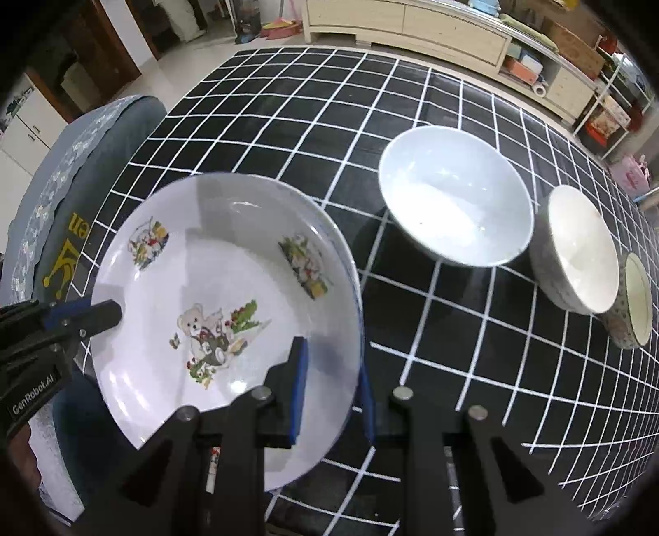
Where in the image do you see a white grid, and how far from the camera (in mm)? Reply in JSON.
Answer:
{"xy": [453, 330], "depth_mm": 179}

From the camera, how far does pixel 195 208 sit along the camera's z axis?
0.137 metres

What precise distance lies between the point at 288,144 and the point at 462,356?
0.257 meters

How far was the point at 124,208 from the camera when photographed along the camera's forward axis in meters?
0.234

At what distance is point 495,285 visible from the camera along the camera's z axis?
185mm

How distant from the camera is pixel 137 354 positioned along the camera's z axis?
139 millimetres

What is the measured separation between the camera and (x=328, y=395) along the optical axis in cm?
12.0

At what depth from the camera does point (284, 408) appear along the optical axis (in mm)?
74

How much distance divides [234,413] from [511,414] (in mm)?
219

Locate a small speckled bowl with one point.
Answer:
(636, 300)

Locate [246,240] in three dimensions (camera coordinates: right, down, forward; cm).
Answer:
(-5.2, -2.3, 14.7)

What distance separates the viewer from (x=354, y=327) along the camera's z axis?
11.6 centimetres

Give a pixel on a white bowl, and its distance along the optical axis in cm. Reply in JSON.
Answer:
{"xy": [453, 198], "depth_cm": 19.2}

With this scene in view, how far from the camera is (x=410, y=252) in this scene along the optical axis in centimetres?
19.7

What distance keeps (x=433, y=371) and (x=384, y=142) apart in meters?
0.220

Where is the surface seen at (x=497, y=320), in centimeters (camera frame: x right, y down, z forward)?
(14.0, 3.5, 17.8)

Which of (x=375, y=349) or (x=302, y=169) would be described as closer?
(x=375, y=349)

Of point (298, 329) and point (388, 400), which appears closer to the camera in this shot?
point (388, 400)

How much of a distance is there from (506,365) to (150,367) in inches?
10.99

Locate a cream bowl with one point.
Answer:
(577,247)

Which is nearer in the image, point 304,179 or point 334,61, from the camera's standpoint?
point 304,179
